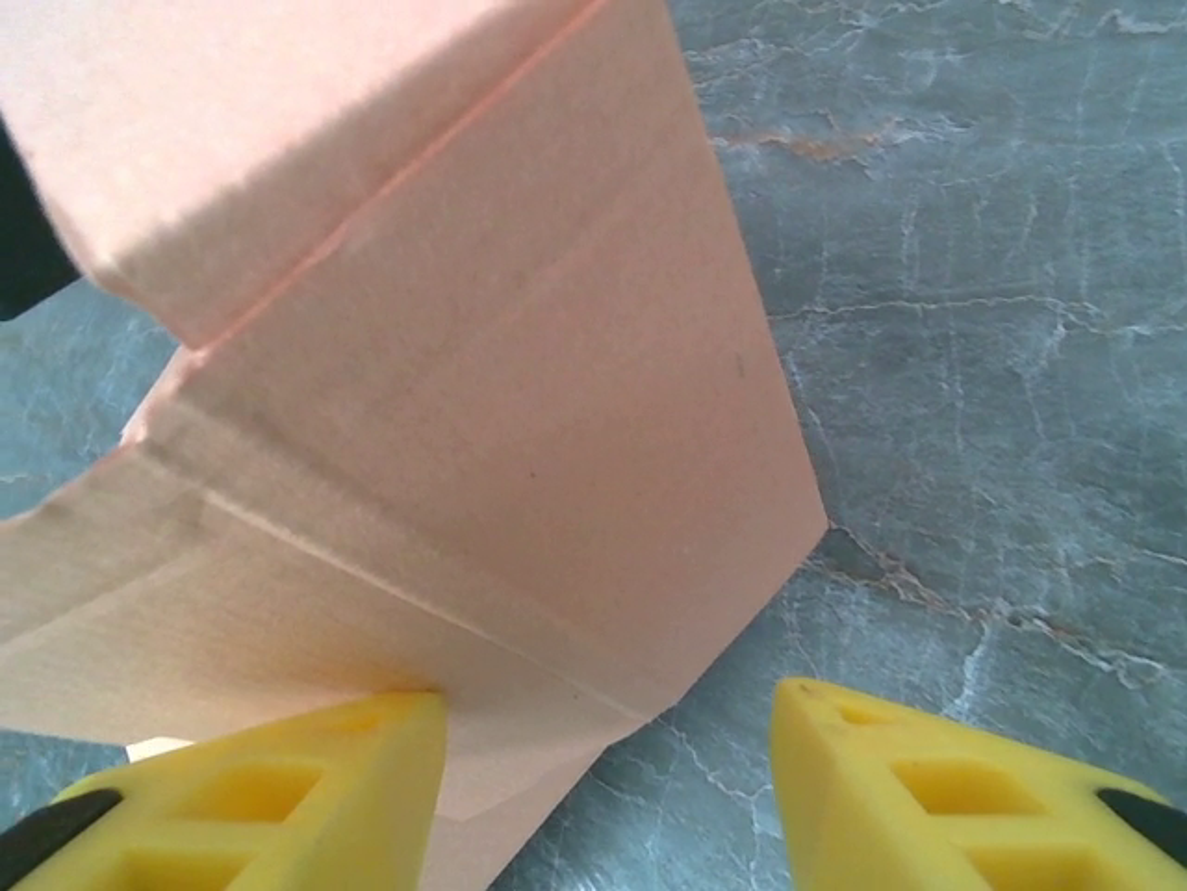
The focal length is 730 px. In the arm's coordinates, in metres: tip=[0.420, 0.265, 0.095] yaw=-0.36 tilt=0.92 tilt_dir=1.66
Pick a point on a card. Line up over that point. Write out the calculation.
Card: at (522, 427)
Spot straight below the gripper: (774, 706)
Offset right in the picture ≈ 0.009 m (measured in the arm's xy plane; from this camera angle, the point appears left of the landing spot)
Offset up in the picture ≈ 0.026 m
Picture right, in the arm's axes = (cos(yaw), sin(yaw)) = (cos(-0.36), sin(-0.36)) = (0.936, -0.352)
Picture up, in the arm's axes = (-sin(yaw), cos(yaw)) = (0.352, 0.936)
Move = offset right × picture right + offset up × picture up = 0.009 × (0.936, -0.352) + 0.026 × (0.352, 0.936) = (0.018, 0.021) m
Target = tip + move = (0.420, 0.265) + (0.018, 0.021) = (0.438, 0.286) m
Distance to move = √(0.018² + 0.021²) = 0.028 m
Lined up already (within 0.02 m)? 0.028 ≥ 0.02, so no
